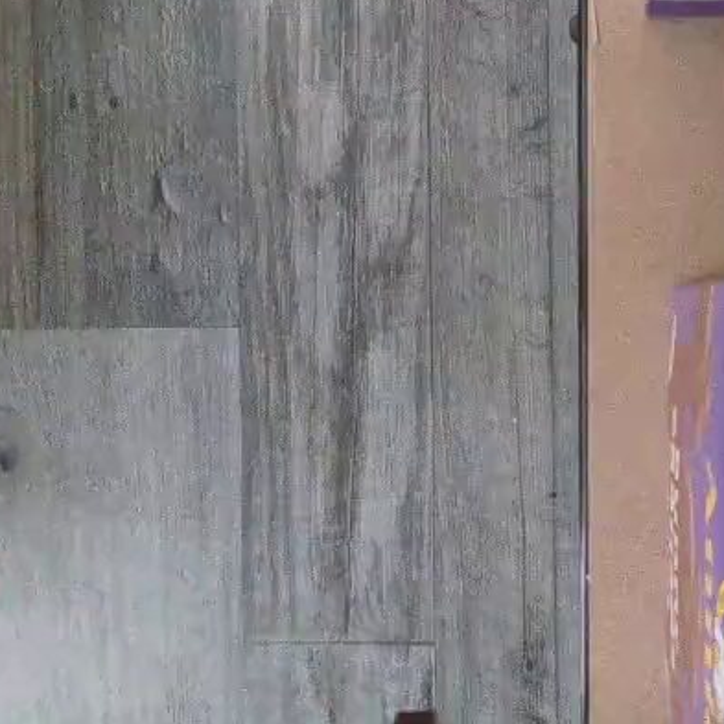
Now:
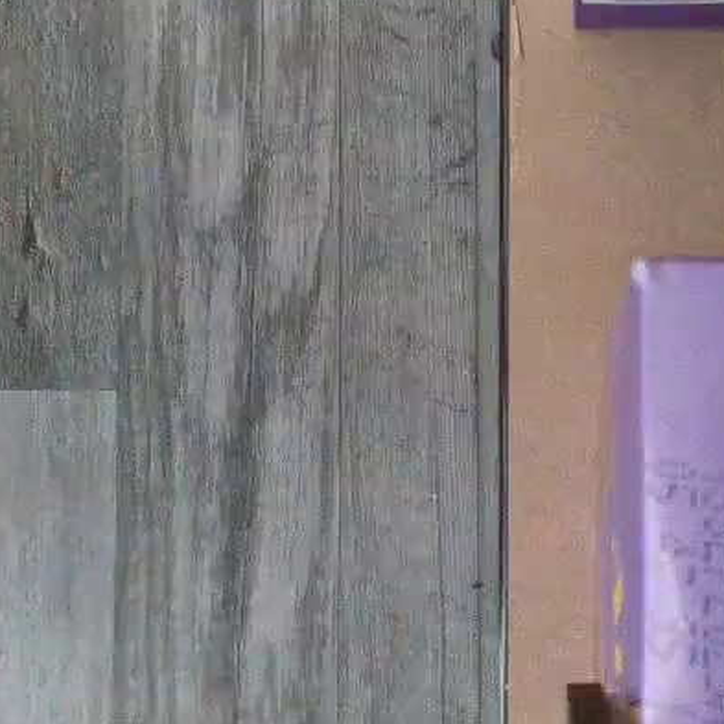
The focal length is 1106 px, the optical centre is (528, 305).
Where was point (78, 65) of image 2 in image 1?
[195, 40]
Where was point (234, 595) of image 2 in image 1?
[344, 503]
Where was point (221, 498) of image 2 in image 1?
[332, 420]
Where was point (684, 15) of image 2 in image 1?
out of view
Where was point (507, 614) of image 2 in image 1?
[588, 517]
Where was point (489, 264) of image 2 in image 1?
[560, 217]
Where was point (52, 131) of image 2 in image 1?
[174, 100]
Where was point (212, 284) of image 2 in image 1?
[318, 235]
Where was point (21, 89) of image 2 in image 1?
[145, 62]
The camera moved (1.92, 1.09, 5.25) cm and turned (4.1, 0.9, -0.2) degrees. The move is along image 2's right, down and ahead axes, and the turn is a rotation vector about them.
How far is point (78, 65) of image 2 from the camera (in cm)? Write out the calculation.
Match in image 1: (195, 40)
Lens distortion: small
With the camera's turn undone = (195, 40) rotated by (-4.1, -0.9, 0.2) degrees = (182, 120)
Shift in x = 182 − 78 = 104 px
Pixels from centre = 182 − 528 = -346 px
Depth = (focal length × move right − pixels from centre × move ahead) ÷ shift = (1106 × 1.92 − (-346) × 5.25) ÷ 104 = (2123.52 − (-1816.5)) ÷ 104 = 3940.02 ÷ 104 = 37.9 cm
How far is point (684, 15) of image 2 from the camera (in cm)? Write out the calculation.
Match in image 1: out of view, so can't triangulate
Depth ≈ 30.0 cm
